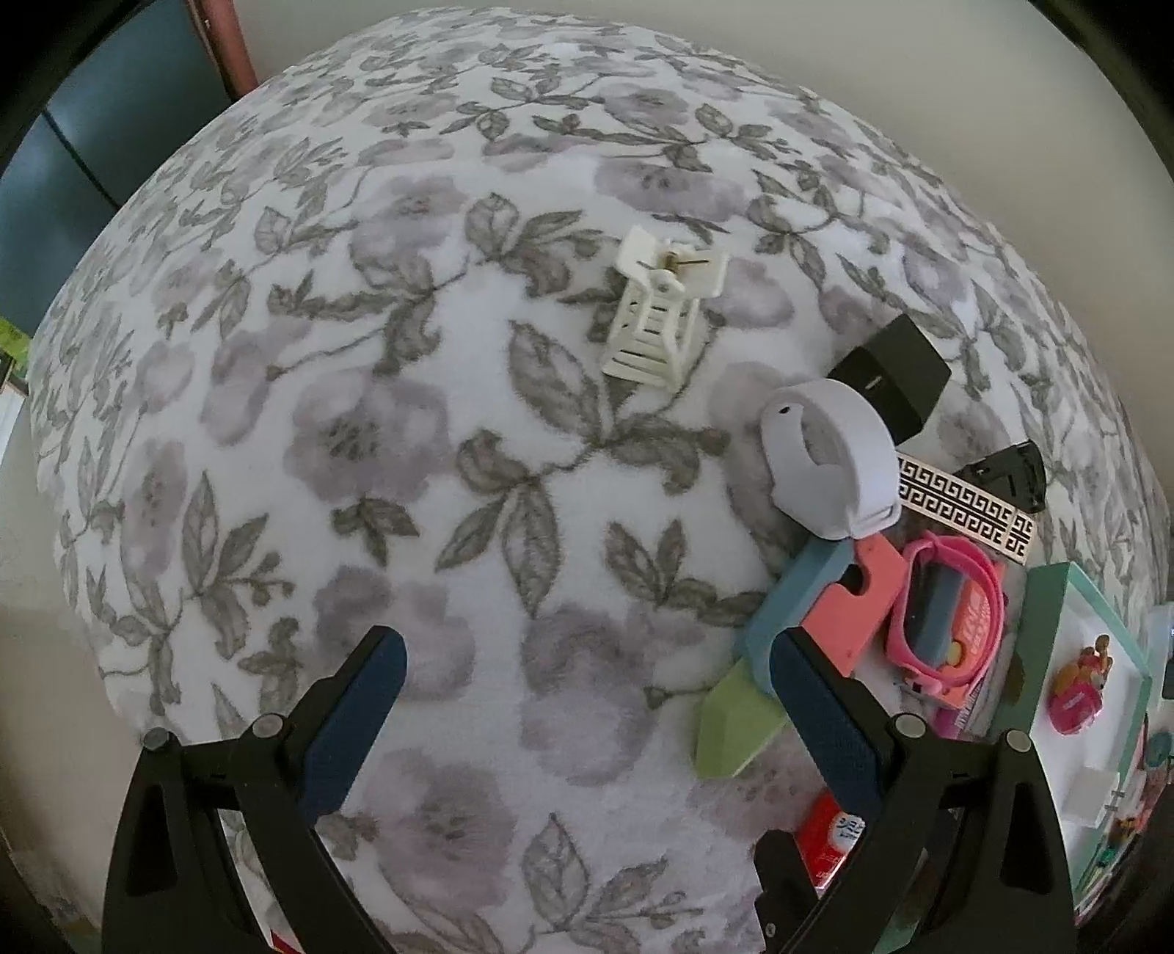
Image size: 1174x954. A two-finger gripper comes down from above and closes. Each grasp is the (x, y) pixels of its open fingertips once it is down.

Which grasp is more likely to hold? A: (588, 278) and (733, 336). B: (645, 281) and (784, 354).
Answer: A

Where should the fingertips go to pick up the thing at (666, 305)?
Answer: [[580, 300], [725, 352]]

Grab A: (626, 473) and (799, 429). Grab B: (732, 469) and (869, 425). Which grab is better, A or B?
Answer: B

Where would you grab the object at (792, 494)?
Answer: [[752, 356], [875, 575]]

